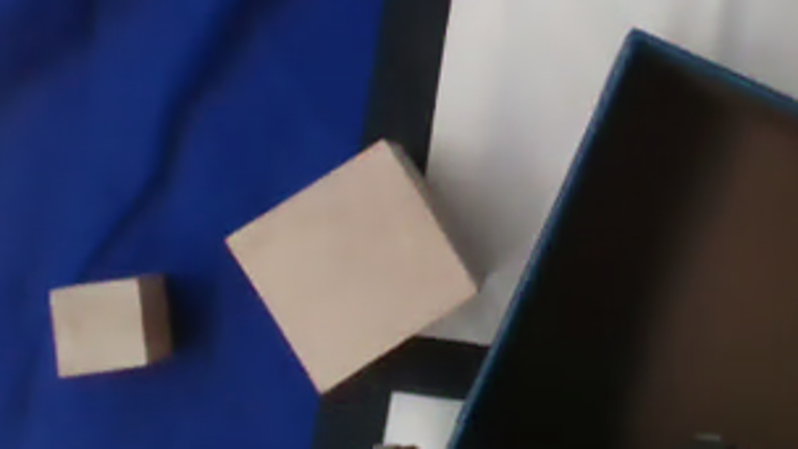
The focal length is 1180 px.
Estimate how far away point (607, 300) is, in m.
0.437
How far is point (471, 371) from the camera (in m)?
0.436
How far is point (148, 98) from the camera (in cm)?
43.7
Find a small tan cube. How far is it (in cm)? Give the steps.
Location: (108, 313)
Edge pixels: (105, 281), (117, 369)
Apparent size = √((117 − 105)² + (369 − 281)²) = 89 px
Actual size ≈ 3.1 cm
Depth = focal length × actual size / apparent size = 1180 × 3.1 / 89 = 41.1 cm
